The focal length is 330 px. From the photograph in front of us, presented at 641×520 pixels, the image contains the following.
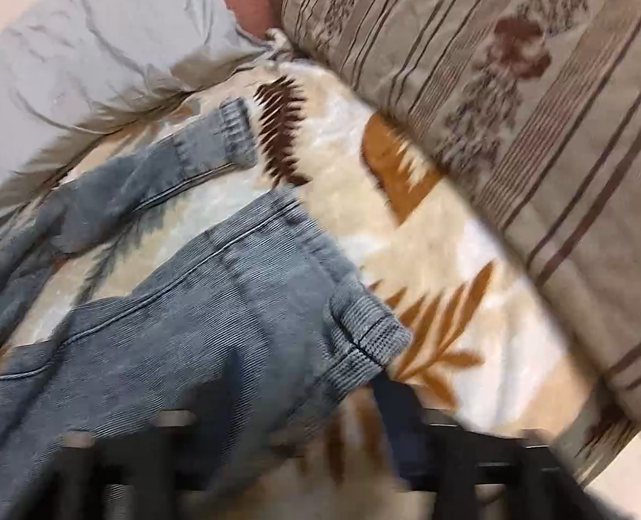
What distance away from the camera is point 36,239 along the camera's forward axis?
0.240 metres

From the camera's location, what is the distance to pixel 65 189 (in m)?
0.246

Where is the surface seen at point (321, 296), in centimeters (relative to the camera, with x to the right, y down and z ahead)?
(0.0, 1.9, 16.9)

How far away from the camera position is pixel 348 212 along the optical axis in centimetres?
23.4

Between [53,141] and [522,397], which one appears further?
[53,141]

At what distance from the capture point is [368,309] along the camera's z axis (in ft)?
0.502

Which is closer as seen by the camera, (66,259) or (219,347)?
(219,347)

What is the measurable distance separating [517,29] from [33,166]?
0.562 metres

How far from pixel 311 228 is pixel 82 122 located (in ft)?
1.265

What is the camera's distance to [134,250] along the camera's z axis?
0.773 feet

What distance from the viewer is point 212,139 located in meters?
0.289

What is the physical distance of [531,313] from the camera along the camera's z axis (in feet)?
0.550

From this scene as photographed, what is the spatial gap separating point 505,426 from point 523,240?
0.112 m

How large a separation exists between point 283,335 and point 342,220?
10.1 centimetres

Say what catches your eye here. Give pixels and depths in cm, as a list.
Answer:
- grey pillow (69, 77): 31.1 cm
- striped brown cushion (539, 104): 15.8 cm
- pants (167, 330): 17.7 cm

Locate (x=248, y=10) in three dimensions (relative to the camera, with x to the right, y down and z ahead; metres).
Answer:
(-0.117, -0.435, 0.445)

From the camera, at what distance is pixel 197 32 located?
37.4 centimetres

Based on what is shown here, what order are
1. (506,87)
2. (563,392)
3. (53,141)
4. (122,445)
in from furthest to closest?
(53,141)
(506,87)
(563,392)
(122,445)
